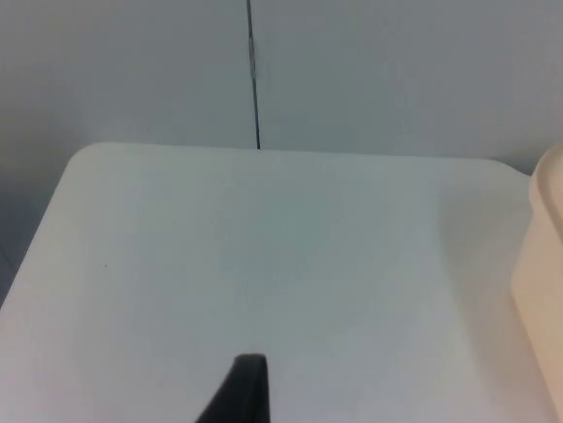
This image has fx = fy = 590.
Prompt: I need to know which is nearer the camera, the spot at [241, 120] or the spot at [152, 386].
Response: the spot at [152, 386]

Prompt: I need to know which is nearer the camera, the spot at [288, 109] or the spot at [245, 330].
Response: the spot at [245, 330]

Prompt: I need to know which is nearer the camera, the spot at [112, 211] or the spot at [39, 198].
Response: the spot at [112, 211]

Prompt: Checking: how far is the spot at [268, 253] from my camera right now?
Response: approx. 59.0 cm

